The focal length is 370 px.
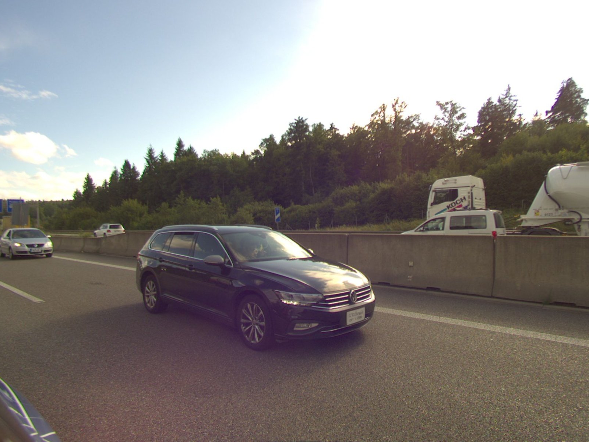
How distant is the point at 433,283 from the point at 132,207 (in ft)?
234

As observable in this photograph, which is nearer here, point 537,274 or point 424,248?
point 537,274

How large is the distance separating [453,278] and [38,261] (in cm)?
1796

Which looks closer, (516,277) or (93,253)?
(516,277)

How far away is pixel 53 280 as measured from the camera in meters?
10.7

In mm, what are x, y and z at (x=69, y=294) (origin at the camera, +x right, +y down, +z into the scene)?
(-4969, 1583, 8348)

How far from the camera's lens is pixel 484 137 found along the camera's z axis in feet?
180

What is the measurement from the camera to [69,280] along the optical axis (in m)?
10.7

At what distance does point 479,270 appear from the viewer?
7152 millimetres

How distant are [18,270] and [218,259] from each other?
12.6 m

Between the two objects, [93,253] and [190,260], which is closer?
[190,260]

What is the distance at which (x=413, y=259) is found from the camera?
319 inches

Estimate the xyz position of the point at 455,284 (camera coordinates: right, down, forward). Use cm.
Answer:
(328, 126, 733)

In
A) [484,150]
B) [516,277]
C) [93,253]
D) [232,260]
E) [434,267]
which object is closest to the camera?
[232,260]

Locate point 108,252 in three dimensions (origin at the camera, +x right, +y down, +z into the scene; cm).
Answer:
(-974, 158, 1968)

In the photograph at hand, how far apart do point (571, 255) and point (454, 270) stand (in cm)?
204

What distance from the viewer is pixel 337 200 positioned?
5140 cm

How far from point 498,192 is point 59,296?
16490 millimetres

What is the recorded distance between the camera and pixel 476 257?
7.21 metres

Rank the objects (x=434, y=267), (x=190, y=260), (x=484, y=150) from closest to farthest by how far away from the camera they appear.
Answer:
(x=190, y=260) → (x=434, y=267) → (x=484, y=150)

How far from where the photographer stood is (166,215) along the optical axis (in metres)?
62.4

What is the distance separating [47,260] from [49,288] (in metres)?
9.78

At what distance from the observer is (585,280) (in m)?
6.00
